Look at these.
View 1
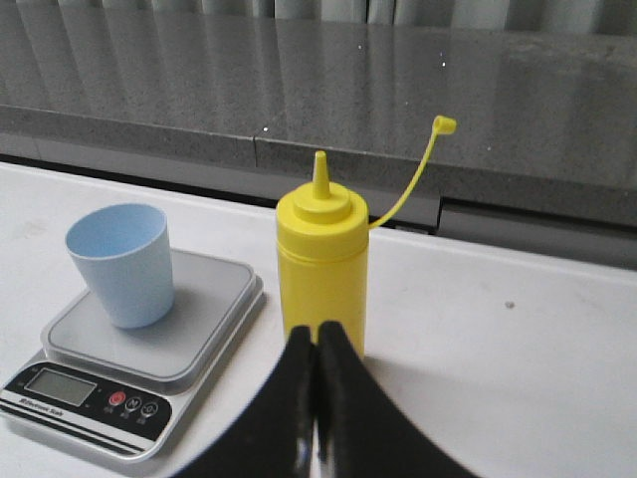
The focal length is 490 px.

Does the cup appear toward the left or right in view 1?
left
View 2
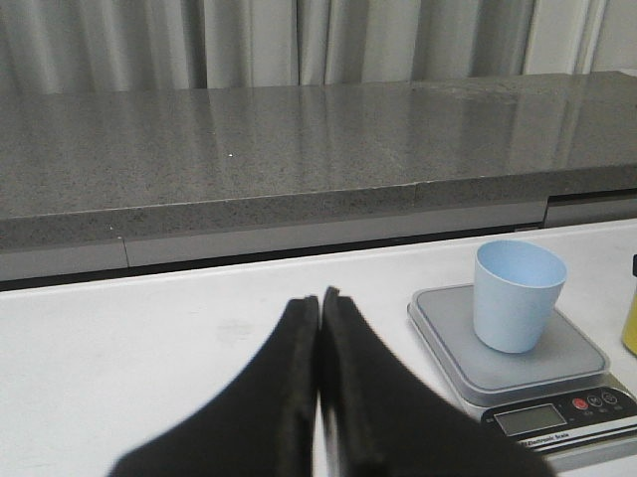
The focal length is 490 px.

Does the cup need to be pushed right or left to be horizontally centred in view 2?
left
